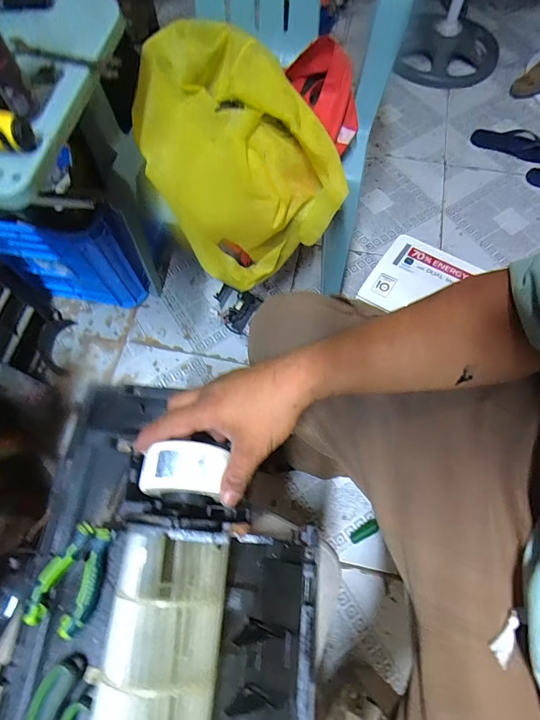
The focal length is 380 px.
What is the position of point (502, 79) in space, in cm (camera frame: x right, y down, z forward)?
(85.2, -102.8, 138.7)

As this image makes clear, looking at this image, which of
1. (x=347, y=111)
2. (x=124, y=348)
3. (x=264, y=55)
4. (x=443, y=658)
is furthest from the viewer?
(x=124, y=348)

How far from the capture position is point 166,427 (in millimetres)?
350

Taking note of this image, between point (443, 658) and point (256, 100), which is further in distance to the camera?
point (256, 100)

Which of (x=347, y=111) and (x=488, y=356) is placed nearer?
(x=488, y=356)

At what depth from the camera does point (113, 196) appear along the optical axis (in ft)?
2.368

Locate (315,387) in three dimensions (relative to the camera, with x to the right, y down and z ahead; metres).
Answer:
(0.040, 0.024, 0.331)

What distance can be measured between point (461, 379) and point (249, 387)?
18.9 centimetres

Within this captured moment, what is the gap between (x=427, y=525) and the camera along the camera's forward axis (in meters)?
0.342

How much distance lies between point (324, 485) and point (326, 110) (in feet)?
2.412

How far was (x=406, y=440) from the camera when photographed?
367 millimetres

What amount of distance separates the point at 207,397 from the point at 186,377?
640mm

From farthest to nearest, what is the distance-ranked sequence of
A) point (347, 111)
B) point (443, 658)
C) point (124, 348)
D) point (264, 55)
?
point (124, 348) → point (347, 111) → point (264, 55) → point (443, 658)

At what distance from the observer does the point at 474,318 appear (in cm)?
31.9

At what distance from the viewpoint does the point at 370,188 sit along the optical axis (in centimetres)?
120.8

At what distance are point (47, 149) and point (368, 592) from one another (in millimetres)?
903

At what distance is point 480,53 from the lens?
1.370 meters

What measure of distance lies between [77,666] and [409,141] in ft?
4.927

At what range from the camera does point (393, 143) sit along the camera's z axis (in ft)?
4.154

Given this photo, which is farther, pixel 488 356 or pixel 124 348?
pixel 124 348

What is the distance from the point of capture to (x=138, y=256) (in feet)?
2.986

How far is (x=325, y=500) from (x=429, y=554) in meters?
0.537

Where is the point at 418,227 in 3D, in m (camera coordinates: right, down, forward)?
(0.450, -0.402, 1.148)
